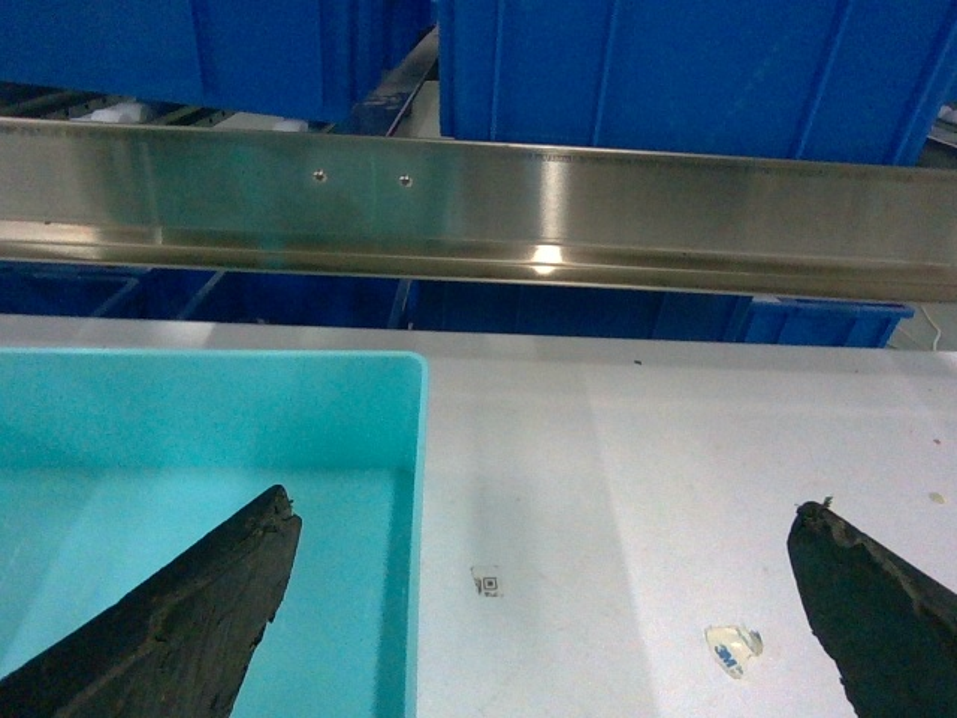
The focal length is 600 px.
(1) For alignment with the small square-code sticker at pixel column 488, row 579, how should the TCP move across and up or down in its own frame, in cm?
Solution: 1.3 cm left and 21.2 cm down
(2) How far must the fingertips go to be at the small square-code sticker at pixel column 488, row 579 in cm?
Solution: approximately 26.9 cm
